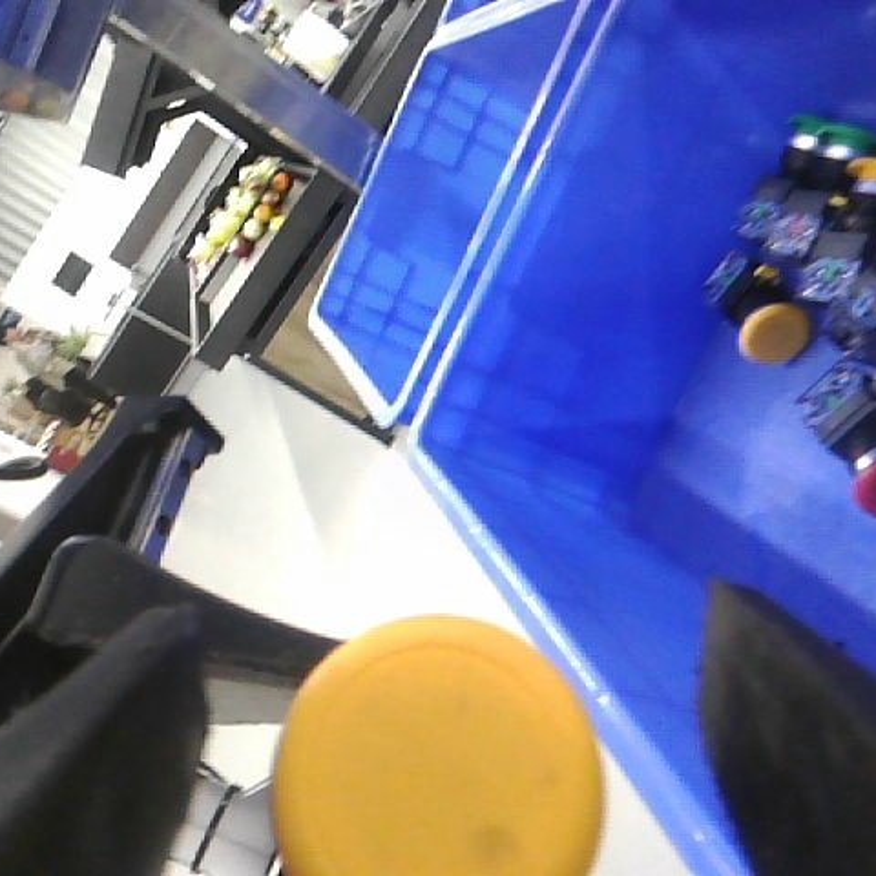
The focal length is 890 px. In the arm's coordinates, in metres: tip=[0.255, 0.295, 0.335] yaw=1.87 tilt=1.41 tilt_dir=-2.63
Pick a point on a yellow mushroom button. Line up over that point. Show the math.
Yellow mushroom button: pixel (440, 756)
Spot straight below the gripper: (450, 662)
Offset right in the image: about 0.001 m
Offset up in the image: about -0.016 m
Image right, in the arm's axes = (cos(yaw), sin(yaw)) = (cos(1.87), sin(1.87)) = (-0.295, 0.956)
Image up, in the arm's axes = (-sin(yaw), cos(yaw)) = (-0.956, -0.295)
Move = offset right * image right + offset up * image up = 0.001 * (-0.295, 0.956) + (-0.016) * (-0.956, -0.295) = (0.015, 0.006) m
Target = tip + move = (0.255, 0.295) + (0.015, 0.006) = (0.270, 0.301) m
Length of the move = sqrt(0.015^2 + 0.006^2) = 0.016 m
Lined up before moving (within 0.02 m)? 0.016 < 0.02, so yes
